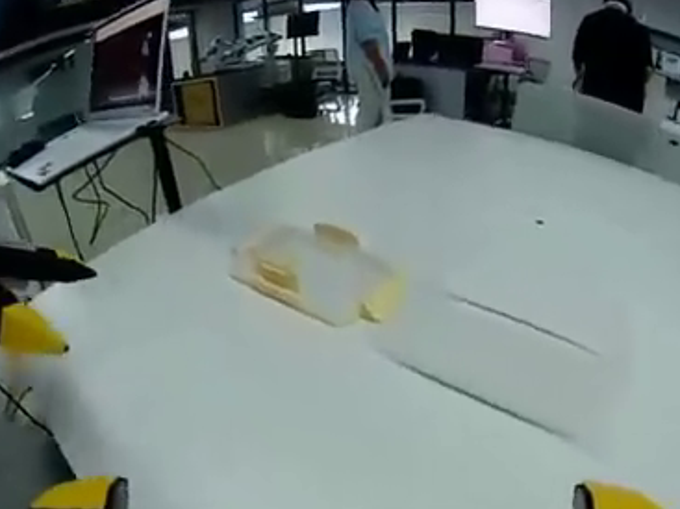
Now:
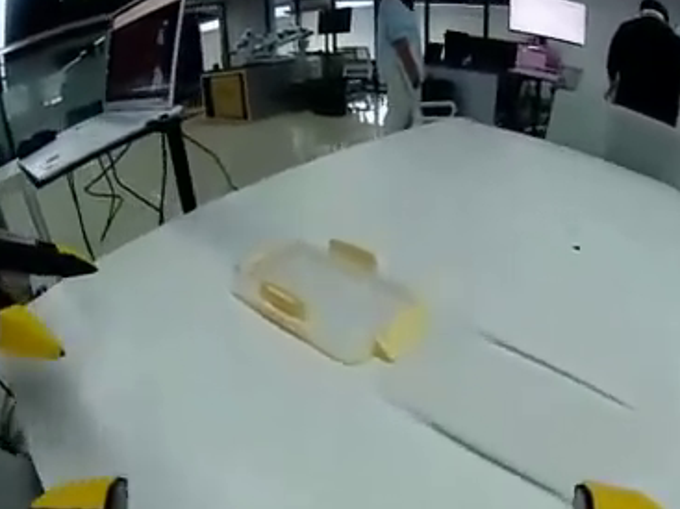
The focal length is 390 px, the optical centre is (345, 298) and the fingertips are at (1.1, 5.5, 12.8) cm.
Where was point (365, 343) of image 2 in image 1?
[353, 307]
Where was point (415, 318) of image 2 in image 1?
[396, 287]
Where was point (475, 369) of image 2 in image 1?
[454, 326]
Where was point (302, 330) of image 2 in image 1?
[295, 300]
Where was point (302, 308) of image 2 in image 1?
[295, 280]
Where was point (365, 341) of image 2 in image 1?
[353, 306]
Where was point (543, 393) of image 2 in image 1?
[520, 345]
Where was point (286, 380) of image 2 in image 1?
[284, 343]
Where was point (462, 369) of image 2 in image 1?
[442, 326]
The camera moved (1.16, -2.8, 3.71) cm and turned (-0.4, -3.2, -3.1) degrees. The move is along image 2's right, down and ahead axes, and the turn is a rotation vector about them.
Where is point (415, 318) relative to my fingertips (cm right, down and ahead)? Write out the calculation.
Match in image 1: (396, 287)
Lens distortion: small
Without the rotation = (396, 287) rotated by (0.4, 3.2, 3.1) degrees = (419, 288)
Parallax in y = 288 - 318 = -30 px
Pixels from centre = 288 - 298 = -10 px
Depth = (focal length * move down - pixels from centre * move ahead) / parallax = (390 * (-2.8) - (-10) * 3.71) / (-30) = (-1092 - (-37.1)) / (-30) = -1054.9 / (-30) = 35.2 cm
Right of the camera = (x - centre x) * depth / focal length = (415 - 345) * 35.2 / 390 = 6.3 cm
Down from the camera = (y - centre y) * depth / focal length = (318 - 298) * 35.2 / 390 = 1.8 cm
From the fingertips = (right, down, depth) - fingertips = (6.3, 1.8, 35.2) - (1.1, 5.5, 12.8) = (5.2, -3.7, 22.4) cm
Is that point where the fingertips would close? no
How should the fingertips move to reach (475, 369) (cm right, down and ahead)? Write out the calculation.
Match in image 1: (454, 326)
Lens distortion: small
Without the rotation = (454, 326) rotated by (0.4, 3.2, 3.1) degrees = (476, 330)
Parallax in y = 330 - 369 = -39 px
Pixels from centre = 330 - 298 = 32 px
Depth = (focal length * move down - pixels from centre * move ahead) / parallax = (390 * (-2.8) - 32 * 3.71) / (-39) = (-1092 - 118.72) / (-39) = -1210.72 / (-39) = 31.0 cm
Right of the camera ≈ 10.8 cm
Down from the camera ≈ 5.9 cm
From the fingertips = (right, down, depth) - fingertips = (10.8, 5.9, 31.0) - (1.1, 5.5, 12.8) = (9.7, 0.4, 18.2) cm
Is that point where the fingertips would close? no
